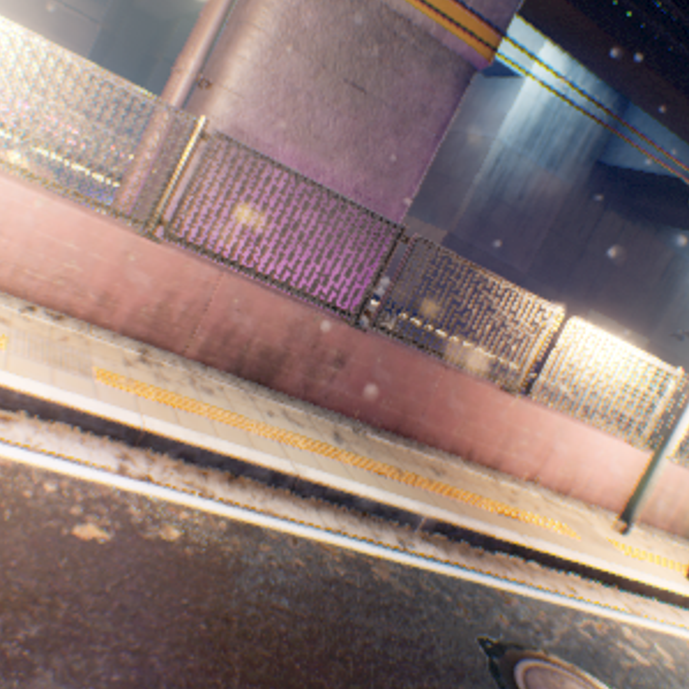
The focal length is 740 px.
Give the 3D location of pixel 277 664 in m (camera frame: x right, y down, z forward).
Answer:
(-0.36, 1.70, 4.14)

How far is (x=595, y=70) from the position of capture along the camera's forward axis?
16973 millimetres

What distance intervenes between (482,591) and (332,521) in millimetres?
1436

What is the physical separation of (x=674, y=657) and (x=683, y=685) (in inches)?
21.9

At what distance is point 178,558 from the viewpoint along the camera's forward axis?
4.61m

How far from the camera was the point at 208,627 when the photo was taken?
414 centimetres

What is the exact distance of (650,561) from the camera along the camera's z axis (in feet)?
30.8

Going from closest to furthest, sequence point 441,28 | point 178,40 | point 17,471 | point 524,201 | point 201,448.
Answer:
1. point 17,471
2. point 201,448
3. point 441,28
4. point 524,201
5. point 178,40

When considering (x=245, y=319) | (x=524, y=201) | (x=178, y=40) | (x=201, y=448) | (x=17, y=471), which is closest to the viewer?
(x=17, y=471)

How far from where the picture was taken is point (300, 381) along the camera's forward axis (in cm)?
824

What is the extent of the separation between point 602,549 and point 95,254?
21.4ft

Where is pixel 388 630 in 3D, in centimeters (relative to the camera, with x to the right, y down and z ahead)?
(29, 186, 508)

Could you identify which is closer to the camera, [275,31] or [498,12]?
[275,31]

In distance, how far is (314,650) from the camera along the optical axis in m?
4.43

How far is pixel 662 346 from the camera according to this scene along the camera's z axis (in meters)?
25.9

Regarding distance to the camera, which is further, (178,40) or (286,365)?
(178,40)

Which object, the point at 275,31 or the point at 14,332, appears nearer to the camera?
the point at 14,332

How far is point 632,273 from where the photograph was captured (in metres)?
24.2

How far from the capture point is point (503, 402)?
30.9ft

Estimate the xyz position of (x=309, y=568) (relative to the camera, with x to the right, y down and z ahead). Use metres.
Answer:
(-0.24, 1.54, 5.34)

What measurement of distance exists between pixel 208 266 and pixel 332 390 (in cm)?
207

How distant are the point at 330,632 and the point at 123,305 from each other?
3.91 metres

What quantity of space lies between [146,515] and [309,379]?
3559mm
